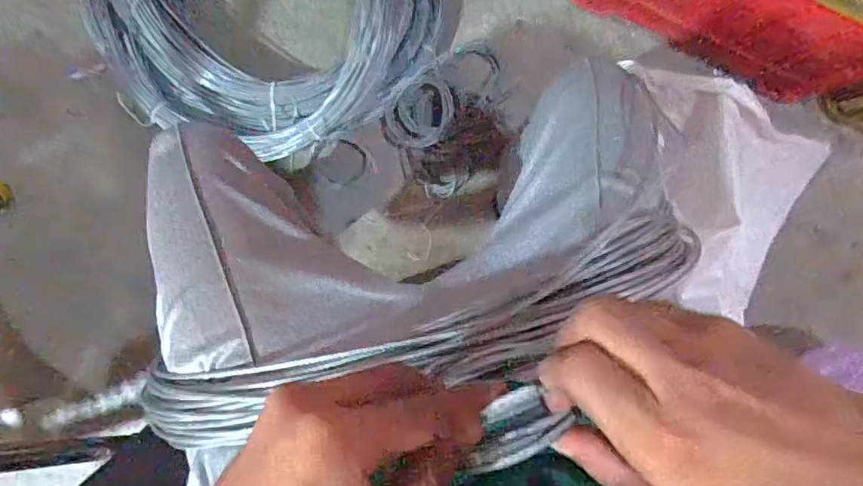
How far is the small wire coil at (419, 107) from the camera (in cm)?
101.1
